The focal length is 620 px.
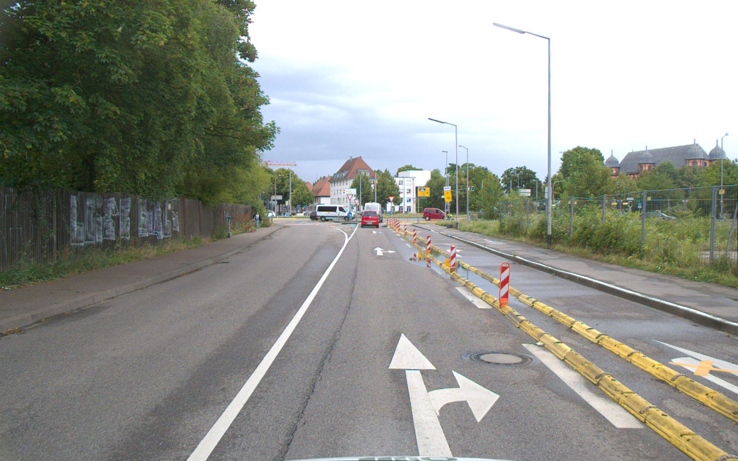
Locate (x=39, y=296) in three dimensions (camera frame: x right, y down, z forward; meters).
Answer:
(-5.51, 1.08, 10.18)

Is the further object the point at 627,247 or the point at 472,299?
the point at 627,247

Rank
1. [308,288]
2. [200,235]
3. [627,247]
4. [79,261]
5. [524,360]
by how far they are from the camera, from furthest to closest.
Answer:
[200,235], [627,247], [79,261], [308,288], [524,360]

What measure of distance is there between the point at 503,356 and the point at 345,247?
18619 millimetres

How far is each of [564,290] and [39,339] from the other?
30.1ft

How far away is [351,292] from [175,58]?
5541 mm

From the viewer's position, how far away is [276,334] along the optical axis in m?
7.58

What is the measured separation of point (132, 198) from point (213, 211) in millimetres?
14590

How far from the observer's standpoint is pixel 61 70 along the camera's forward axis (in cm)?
1189

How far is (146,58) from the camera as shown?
12.8 metres

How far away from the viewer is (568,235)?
24.8 meters

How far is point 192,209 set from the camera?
2916 cm

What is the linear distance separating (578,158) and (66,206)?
1374 inches

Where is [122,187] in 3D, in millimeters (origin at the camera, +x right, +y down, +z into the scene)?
(-7930, -1176, 19501)

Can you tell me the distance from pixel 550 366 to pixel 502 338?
55.8 inches

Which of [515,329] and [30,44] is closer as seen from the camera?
[515,329]

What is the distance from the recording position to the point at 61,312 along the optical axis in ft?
30.6

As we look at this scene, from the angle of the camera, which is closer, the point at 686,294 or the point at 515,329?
the point at 515,329

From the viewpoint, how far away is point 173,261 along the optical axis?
668 inches

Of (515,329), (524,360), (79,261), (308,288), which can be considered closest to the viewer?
(524,360)

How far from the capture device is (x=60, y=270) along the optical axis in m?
13.9

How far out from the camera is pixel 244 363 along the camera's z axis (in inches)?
242

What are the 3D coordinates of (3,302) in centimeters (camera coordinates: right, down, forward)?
(-575, 111, 960)
